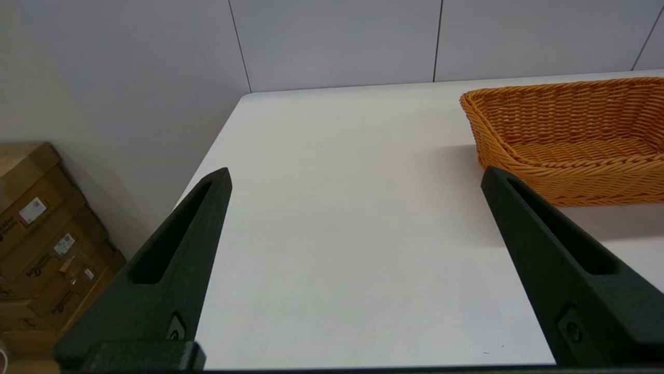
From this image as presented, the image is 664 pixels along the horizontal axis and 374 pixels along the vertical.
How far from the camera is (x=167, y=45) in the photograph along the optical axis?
65.5cm

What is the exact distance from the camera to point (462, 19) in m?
0.630

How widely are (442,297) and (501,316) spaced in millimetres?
53

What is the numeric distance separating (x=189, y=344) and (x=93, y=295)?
4.099 feet

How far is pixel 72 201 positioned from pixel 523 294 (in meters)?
1.092

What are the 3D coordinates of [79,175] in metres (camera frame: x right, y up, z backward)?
(-0.686, 0.042, -0.882)

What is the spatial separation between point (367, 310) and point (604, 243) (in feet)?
0.879

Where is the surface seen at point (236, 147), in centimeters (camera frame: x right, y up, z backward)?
(-16.5, 7.3, -55.2)

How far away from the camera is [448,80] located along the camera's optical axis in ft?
2.312

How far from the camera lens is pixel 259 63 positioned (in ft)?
2.223

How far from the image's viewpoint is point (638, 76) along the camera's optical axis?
672mm

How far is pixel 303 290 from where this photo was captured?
0.339 metres

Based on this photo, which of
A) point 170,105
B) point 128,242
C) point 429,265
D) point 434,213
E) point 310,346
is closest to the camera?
point 310,346

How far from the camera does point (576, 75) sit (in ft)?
2.265

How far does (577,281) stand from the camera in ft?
0.238

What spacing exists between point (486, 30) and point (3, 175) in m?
1.071

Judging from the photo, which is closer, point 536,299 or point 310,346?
point 536,299

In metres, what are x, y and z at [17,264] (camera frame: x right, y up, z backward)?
(-0.762, -0.173, -0.793)

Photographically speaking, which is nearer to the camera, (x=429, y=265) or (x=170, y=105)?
(x=429, y=265)

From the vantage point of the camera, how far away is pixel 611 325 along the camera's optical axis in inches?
2.48

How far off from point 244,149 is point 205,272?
474 millimetres

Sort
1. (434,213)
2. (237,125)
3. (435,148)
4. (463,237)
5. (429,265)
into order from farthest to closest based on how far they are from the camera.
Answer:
(237,125) > (435,148) > (434,213) > (463,237) > (429,265)
